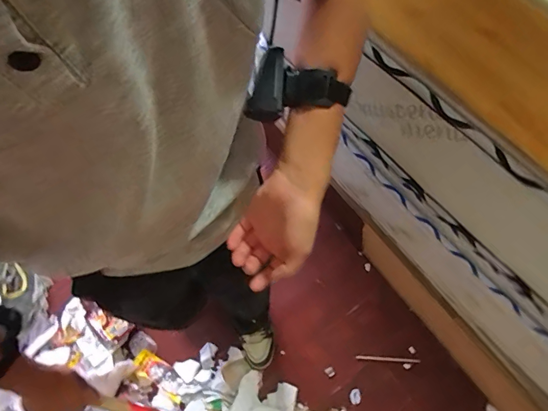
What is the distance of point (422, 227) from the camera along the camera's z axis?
0.796 metres

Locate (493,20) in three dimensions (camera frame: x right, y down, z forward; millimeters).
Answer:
(250, -211, 460)

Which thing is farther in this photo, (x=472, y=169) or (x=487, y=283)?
(x=487, y=283)

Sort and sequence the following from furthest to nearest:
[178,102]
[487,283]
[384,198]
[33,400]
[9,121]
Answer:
[384,198] → [487,283] → [33,400] → [178,102] → [9,121]

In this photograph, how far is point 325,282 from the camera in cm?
134.6

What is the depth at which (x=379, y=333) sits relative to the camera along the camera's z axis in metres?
1.265

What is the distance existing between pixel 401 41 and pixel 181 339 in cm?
107.6

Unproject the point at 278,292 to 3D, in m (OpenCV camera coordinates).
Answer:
(0.014, 0.291, 1.344)

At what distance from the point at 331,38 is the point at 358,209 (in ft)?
2.607

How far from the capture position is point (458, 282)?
0.792 metres

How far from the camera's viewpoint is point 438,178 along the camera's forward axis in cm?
67.3

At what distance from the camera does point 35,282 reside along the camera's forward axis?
4.542 ft

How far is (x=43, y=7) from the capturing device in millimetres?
177

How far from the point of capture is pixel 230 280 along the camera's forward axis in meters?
0.800

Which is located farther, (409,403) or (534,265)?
(409,403)

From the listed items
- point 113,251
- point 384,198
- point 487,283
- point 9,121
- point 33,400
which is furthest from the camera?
point 384,198

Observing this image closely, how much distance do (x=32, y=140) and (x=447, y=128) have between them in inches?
21.20

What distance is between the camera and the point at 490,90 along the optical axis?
51.6 centimetres

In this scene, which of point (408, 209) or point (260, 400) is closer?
point (408, 209)

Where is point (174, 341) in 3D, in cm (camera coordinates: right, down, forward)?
(-31.6, 43.4, 128.5)

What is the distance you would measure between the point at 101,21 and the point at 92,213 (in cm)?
18.4

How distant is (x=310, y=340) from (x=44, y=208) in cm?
110.5
